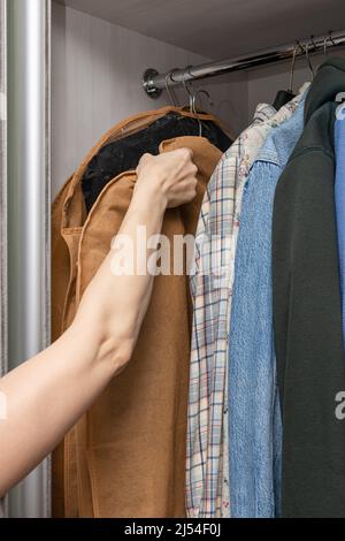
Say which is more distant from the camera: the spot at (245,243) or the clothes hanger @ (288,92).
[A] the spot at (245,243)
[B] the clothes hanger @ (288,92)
[B] the clothes hanger @ (288,92)
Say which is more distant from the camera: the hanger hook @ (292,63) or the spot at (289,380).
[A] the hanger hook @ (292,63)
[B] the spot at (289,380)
[A] the hanger hook @ (292,63)
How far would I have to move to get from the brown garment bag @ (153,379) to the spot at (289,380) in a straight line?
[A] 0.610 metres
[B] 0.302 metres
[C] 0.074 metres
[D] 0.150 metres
[B] 0.302 metres
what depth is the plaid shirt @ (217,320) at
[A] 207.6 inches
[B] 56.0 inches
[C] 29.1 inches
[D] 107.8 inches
[B] 56.0 inches
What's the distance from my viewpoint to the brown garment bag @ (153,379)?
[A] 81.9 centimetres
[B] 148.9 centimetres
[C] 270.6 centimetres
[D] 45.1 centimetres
[B] 148.9 centimetres
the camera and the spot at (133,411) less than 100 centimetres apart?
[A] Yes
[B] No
[B] No
